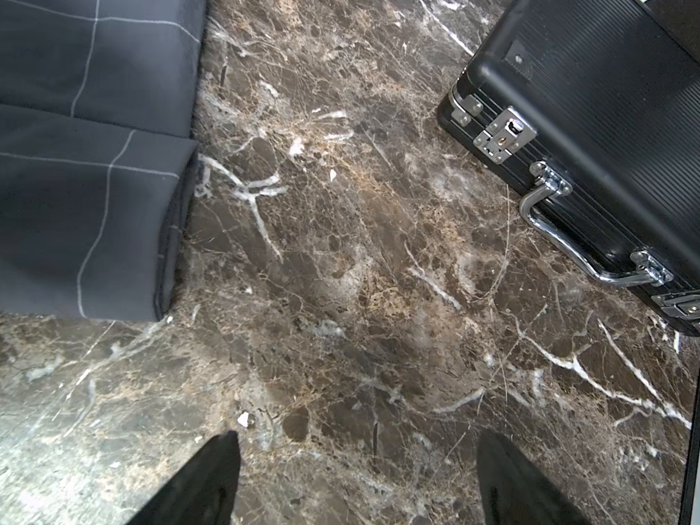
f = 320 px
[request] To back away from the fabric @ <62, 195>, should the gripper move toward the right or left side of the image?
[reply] right
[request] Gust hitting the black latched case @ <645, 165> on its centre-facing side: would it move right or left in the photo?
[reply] right
